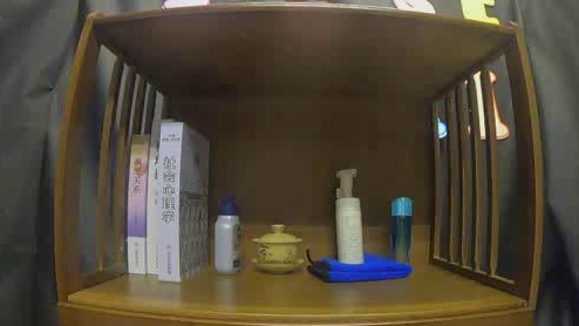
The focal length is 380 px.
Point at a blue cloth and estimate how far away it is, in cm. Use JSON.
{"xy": [379, 267], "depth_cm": 56.9}
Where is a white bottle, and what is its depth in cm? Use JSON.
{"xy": [347, 206], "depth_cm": 65.1}
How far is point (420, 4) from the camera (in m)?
1.284
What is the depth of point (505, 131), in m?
1.131
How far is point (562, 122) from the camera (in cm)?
106.0
